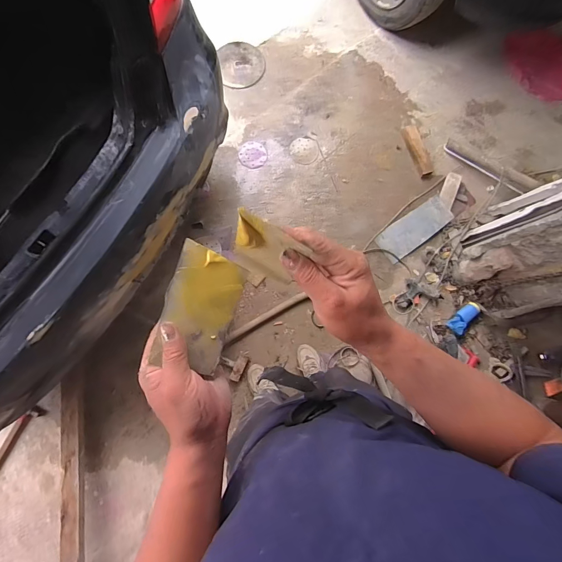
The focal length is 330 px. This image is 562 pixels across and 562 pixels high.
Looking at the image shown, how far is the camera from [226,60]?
1.719m

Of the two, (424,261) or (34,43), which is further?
(424,261)

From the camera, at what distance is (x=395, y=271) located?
157.5 cm

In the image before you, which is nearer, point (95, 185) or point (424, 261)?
point (95, 185)

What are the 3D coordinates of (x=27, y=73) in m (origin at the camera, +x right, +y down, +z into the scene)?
(-0.948, -0.776, 1.221)

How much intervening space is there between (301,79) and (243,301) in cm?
121.2

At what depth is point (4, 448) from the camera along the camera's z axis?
136.8 centimetres

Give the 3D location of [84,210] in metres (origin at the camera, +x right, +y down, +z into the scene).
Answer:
(-0.516, -0.185, 0.857)

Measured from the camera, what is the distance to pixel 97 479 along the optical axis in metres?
1.376

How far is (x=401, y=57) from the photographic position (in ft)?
5.793

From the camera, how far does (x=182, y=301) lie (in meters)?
0.349

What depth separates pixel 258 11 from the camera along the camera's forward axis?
6.306 feet

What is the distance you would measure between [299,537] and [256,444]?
165mm

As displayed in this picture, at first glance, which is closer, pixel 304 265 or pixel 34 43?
pixel 304 265

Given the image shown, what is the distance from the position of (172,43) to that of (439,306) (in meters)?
1.450

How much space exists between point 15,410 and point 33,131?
108.3cm

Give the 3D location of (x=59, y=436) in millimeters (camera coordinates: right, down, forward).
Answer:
(-951, 667, 1399)

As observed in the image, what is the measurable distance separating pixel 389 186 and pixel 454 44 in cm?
85.7

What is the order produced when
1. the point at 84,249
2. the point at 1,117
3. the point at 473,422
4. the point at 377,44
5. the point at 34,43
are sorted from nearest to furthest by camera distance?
1. the point at 473,422
2. the point at 84,249
3. the point at 34,43
4. the point at 1,117
5. the point at 377,44

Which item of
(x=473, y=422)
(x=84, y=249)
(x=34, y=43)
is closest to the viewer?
(x=473, y=422)

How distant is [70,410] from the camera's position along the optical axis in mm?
1341

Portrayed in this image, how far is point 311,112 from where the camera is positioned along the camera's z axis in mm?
1683

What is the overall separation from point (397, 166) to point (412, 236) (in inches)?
15.11
